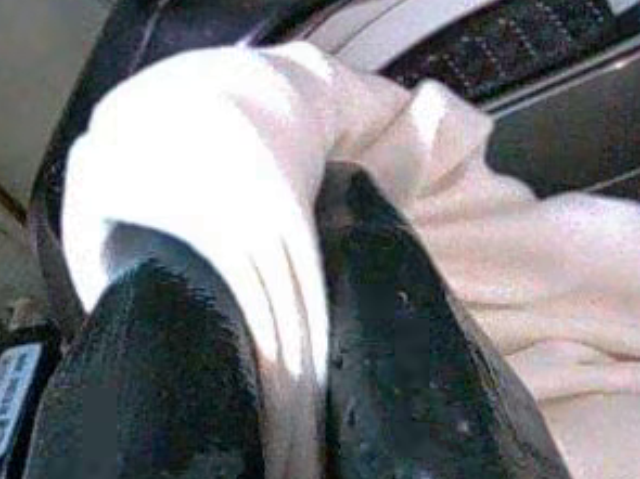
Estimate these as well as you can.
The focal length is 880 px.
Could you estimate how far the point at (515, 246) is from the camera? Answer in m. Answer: 0.126 m.
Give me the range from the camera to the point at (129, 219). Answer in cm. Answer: 7.5 cm.
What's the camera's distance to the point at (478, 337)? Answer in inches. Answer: 2.8 in.
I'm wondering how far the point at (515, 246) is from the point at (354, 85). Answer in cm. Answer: 3.3 cm.
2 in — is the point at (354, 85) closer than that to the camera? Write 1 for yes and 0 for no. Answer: 0
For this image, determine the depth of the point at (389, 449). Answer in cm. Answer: 6.1 cm.
